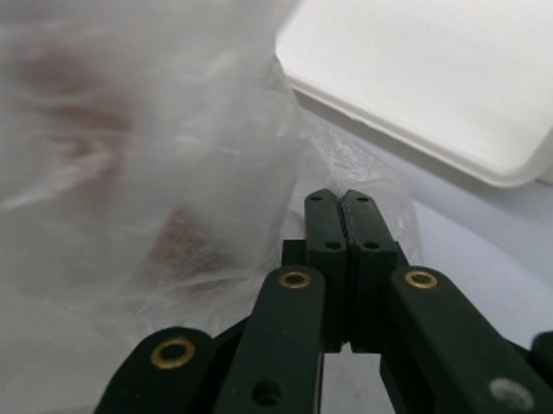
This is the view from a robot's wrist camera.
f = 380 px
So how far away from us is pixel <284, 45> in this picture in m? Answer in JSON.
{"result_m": 0.24}
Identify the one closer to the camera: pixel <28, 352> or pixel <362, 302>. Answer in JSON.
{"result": "pixel <362, 302>"}
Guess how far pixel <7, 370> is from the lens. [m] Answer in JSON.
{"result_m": 0.13}
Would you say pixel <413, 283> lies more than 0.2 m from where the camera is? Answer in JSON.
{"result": false}
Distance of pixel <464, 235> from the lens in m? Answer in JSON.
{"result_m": 0.15}
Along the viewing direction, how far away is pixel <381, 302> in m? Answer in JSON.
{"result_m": 0.08}
